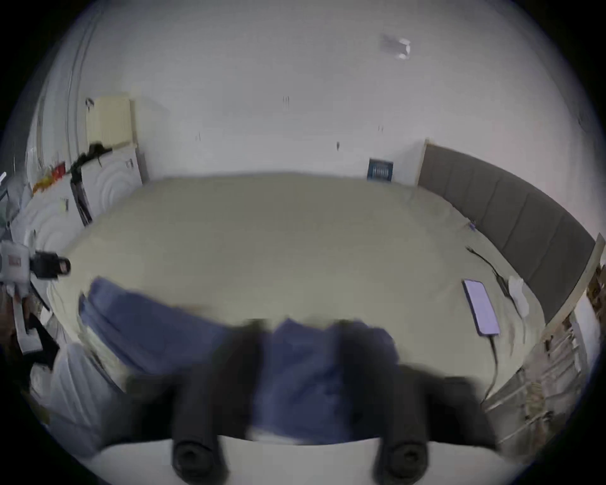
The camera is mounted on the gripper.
**Question:** I need to know which of the spot at 343,129 and the spot at 149,289 is farther from the camera.
**Answer:** The spot at 343,129

**Question:** What is the direct line distance between the spot at 149,289 and the spot at 365,214 in m?
**Answer:** 0.656 m

**Question:** Taking depth into account, what's the distance between the spot at 324,165 and the spot at 343,129 in m?
**Answer:** 0.265 m

**Question:** Estimate the distance between the camera and the spot at 183,152. Report lengths in m.
**Answer:** 1.060 m

**Question:** Work out how far the spot at 302,147 is from the spot at 183,152. Report lengths in m.
**Answer:** 0.914 m

**Question:** Going by depth from the camera, is the spot at 365,214 the nearer one relative to the spot at 302,147? (Y/N)
**Answer:** Y

